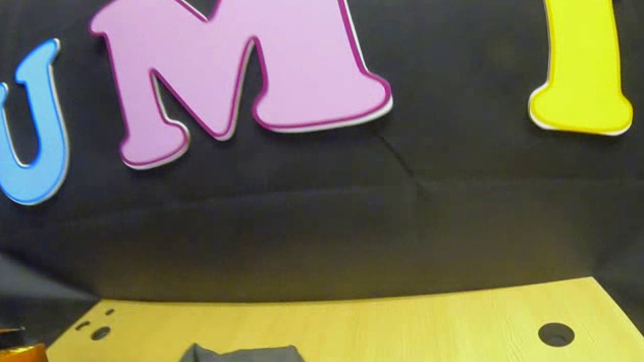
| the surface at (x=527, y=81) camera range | 11.9 inches |
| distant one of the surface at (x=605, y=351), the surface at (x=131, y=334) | the surface at (x=131, y=334) |
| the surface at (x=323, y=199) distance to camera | 16.2 inches |
